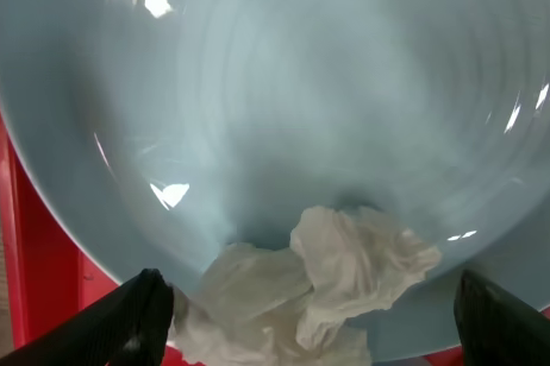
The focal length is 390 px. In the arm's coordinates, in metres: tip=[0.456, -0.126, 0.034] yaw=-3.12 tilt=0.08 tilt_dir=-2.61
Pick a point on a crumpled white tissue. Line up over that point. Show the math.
Crumpled white tissue: pixel (319, 277)
Where the gripper would land: (306, 254)
Offset right in the picture: about 0.003 m
Offset up in the picture: about -0.004 m
Picture right, in the arm's axes = (cos(yaw), sin(yaw)) = (cos(-3.12), sin(-3.12)) = (-1.000, -0.022)
Picture up, in the arm's axes = (-sin(yaw), cos(yaw)) = (0.022, -1.000)
Move = offset right * picture right + offset up * picture up = 0.003 * (-1.000, -0.022) + (-0.004) * (0.022, -1.000) = (-0.003, 0.004) m
Goal = tip + move = (0.456, -0.126) + (-0.003, 0.004) = (0.453, -0.122) m
Length of the move = sqrt((-0.003)^2 + 0.004^2) = 0.005 m
Lined up before moving (within 0.02 m)? 0.005 < 0.02, so yes
